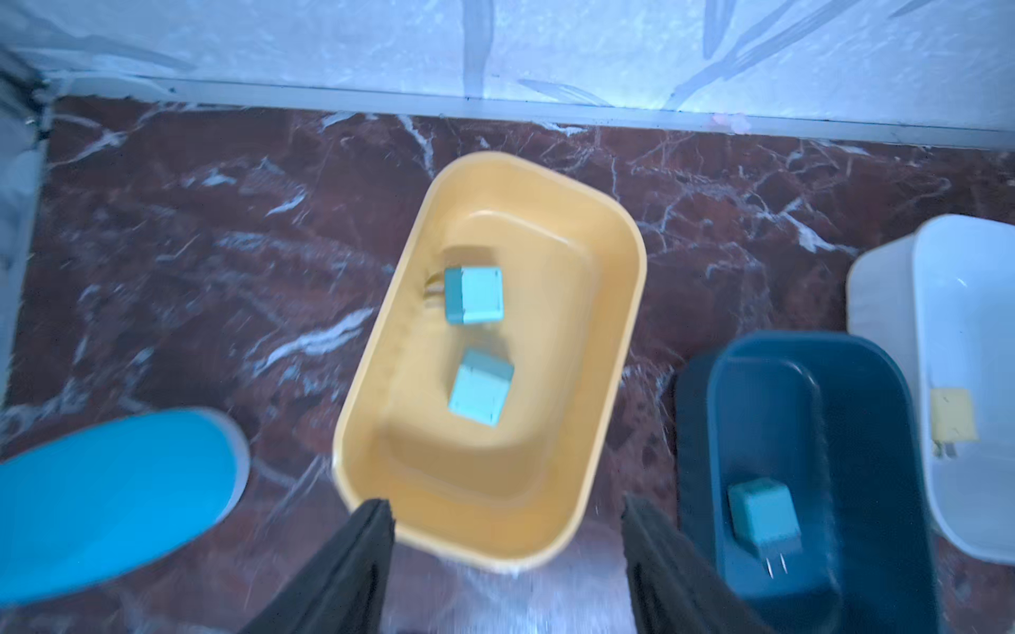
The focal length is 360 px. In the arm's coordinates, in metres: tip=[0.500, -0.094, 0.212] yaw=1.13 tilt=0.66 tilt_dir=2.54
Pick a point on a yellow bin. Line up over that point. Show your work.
Yellow bin: at (621, 284)
Where the gripper would land: (475, 429)
Error right in the image: about 0.108 m
Error up in the image: about 0.103 m
Image right, in the arm's axes = (cos(yaw), sin(yaw)) = (cos(1.13), sin(1.13)) = (0.427, 0.904)
Image up, in the arm's axes = (-sin(yaw), cos(yaw)) = (-0.904, 0.427)
Move = error right * image right + error up * image up = 0.108 * (0.427, 0.904) + 0.103 * (-0.904, 0.427) = (-0.047, 0.142) m
New position = tip + move = (0.500, -0.094) + (-0.047, 0.142) = (0.453, 0.048) m
Distance to move = sqrt((-0.047)^2 + 0.142^2) = 0.150 m
Lined up already (within 0.02 m)? 0.150 >= 0.02, so no
